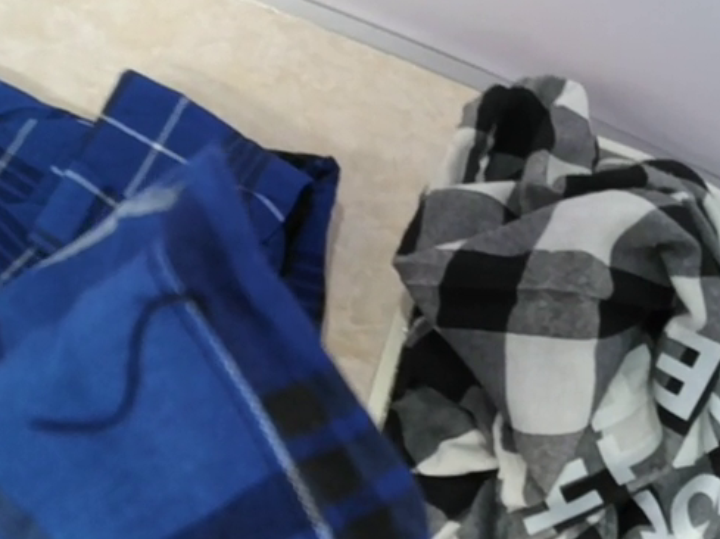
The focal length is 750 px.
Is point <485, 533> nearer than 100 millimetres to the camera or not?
no

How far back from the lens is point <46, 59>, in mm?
484 millimetres

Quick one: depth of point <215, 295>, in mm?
87 millimetres

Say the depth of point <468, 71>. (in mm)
561 millimetres

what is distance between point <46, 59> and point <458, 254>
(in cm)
33.2 centimetres

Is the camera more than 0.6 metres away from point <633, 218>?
no

